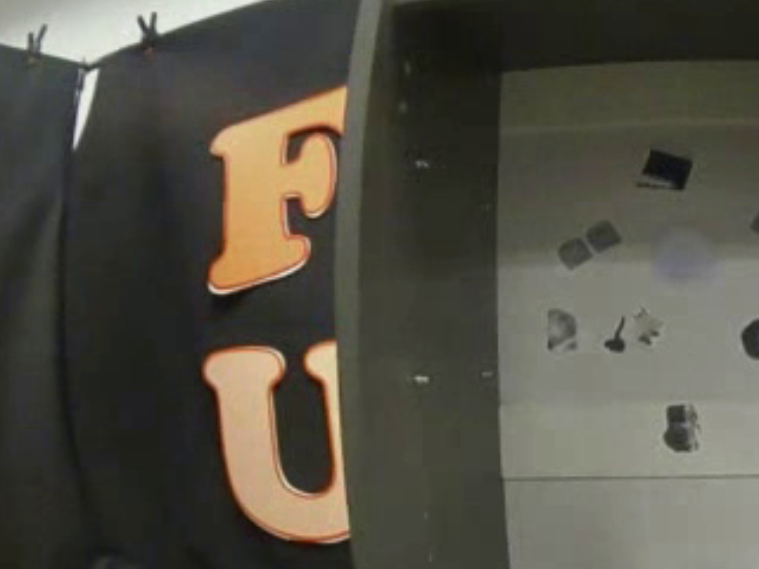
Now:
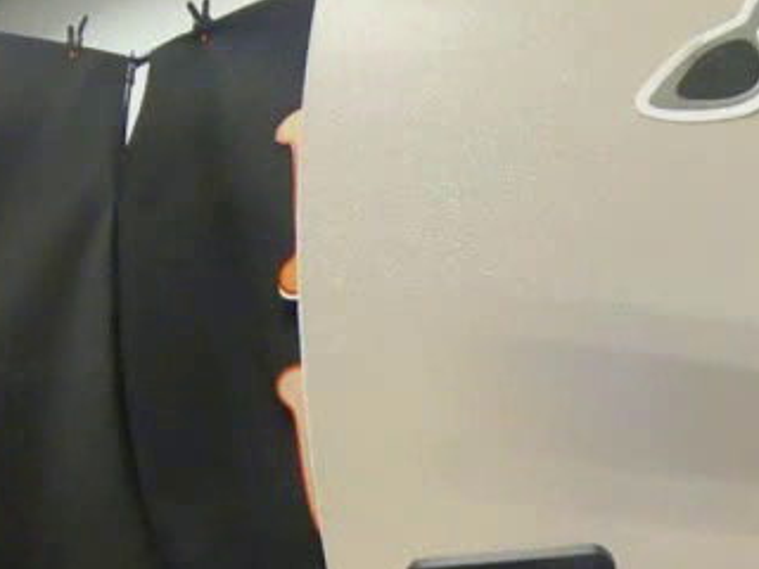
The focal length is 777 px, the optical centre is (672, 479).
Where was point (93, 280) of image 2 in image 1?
[42, 272]
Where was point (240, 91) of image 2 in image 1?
[180, 101]
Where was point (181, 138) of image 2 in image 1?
[124, 143]
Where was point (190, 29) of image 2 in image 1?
[138, 41]
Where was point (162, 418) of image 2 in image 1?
[99, 397]
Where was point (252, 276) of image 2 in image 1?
[184, 271]
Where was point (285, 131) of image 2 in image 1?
[221, 142]
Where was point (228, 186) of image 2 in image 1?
[166, 189]
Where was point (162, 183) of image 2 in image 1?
[106, 184]
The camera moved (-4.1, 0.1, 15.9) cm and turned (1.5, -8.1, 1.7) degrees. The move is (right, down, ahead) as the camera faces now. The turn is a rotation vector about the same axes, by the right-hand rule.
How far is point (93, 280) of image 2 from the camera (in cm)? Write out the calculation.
Same point in image 1: (42, 272)
Lens distortion: too large to triangulate
Estimated depth ≈ 77.1 cm
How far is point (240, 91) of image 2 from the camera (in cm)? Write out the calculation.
Same point in image 1: (180, 101)
Lens distortion: too large to triangulate
Estimated depth ≈ 77.7 cm
